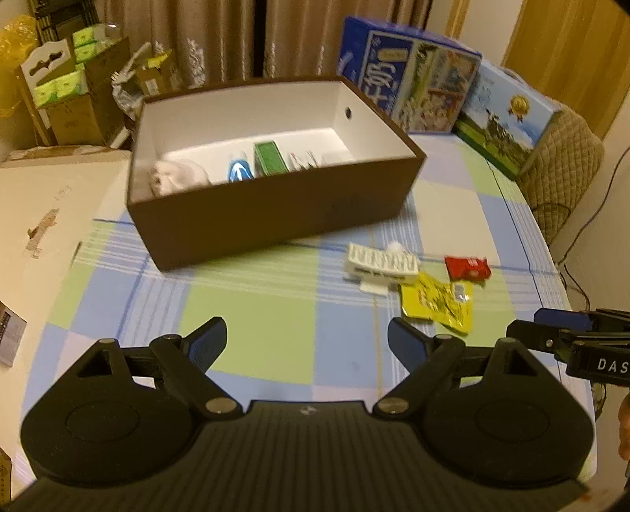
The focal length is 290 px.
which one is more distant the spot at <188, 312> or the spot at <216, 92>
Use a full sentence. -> Comparing how far the spot at <188, 312> and the spot at <216, 92> are from the camera, the farther is the spot at <216, 92>.
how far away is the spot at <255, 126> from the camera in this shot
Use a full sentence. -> The distance from the camera to the spot at <255, 126> is 47.8 cm.
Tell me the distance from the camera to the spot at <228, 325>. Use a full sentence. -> Measured from the camera, the spot at <228, 325> is 30.0 cm away.
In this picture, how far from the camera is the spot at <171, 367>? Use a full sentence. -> The spot at <171, 367> is at a depth of 7.5 cm.
